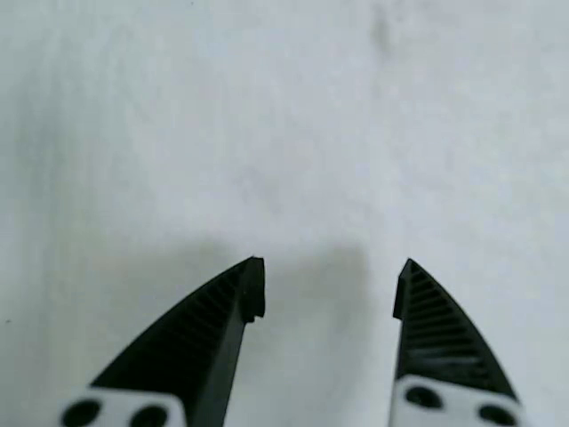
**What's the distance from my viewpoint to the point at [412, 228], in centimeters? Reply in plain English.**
From the viewpoint of this photo, the point at [412, 228] is 14.0 centimeters away.

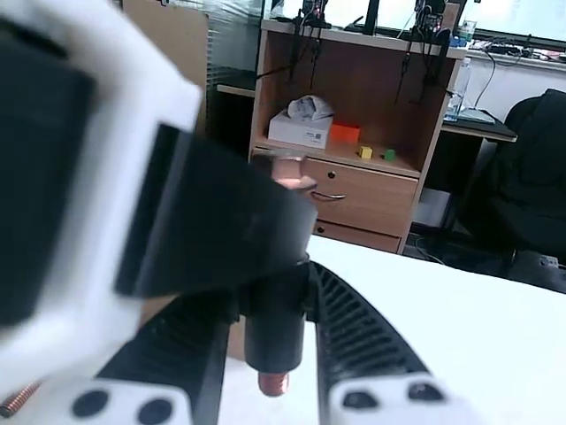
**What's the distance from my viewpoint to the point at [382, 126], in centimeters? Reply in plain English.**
From the viewpoint of this photo, the point at [382, 126] is 135.0 centimeters away.

